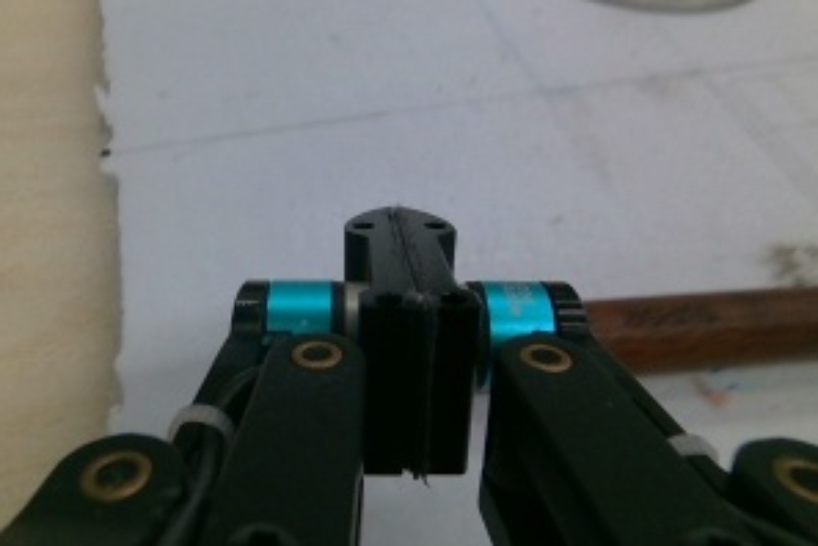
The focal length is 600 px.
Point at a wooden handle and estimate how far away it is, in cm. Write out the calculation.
Pixel: (687, 332)
Edges: (752, 290), (757, 359)
Apparent size = √((757 - 752)² + (359 - 290)²) = 69 px
Actual size ≈ 1.7 cm
Distance = focal length × actual size / apparent size = 600 × 1.7 / 69 = 14.8 cm
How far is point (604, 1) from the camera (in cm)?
23.6
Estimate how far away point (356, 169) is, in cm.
17.5
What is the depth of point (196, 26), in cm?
20.8
